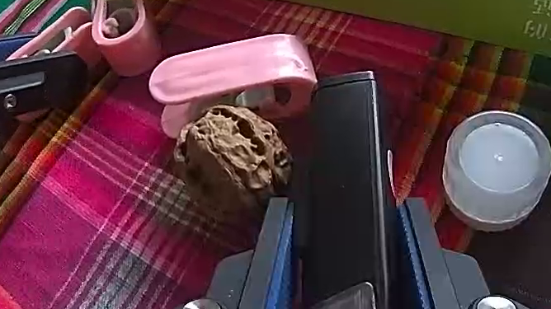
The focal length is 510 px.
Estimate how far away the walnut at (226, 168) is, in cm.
13.0
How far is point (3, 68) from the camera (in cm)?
13.6
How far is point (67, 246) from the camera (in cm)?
13.2
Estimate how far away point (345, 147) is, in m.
0.12
